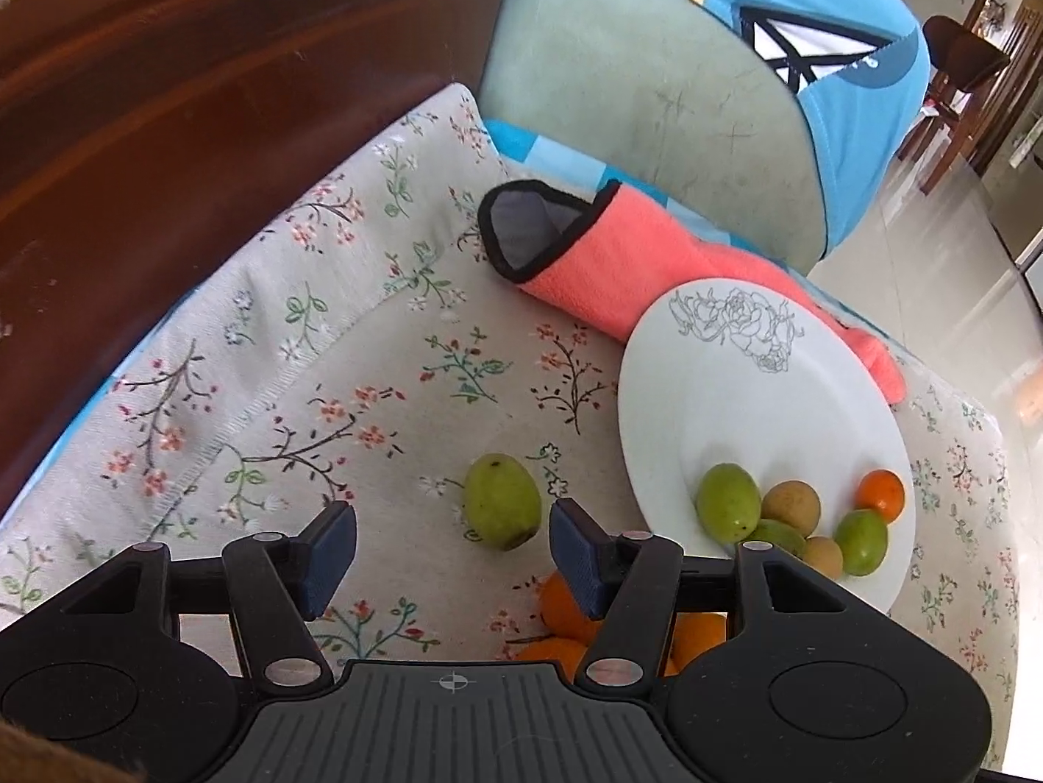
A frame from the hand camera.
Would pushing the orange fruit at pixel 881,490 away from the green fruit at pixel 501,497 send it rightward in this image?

yes

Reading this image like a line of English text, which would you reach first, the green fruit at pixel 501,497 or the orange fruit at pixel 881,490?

the green fruit

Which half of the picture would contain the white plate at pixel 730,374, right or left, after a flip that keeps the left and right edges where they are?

right

